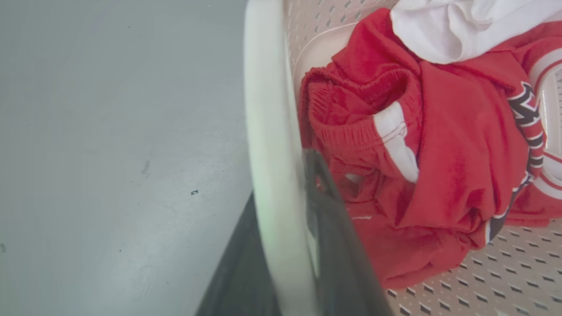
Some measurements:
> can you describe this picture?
a dark gripper reaches in at the edge of a pale basket with holes in it, which has some clothes inside, next to a plain gray surface.
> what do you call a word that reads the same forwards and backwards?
a palindrome
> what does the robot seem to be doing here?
probably handling laundry
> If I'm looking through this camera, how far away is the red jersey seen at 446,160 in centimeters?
Around 19.0 centimetres.
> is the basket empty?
no, it has clothes in it
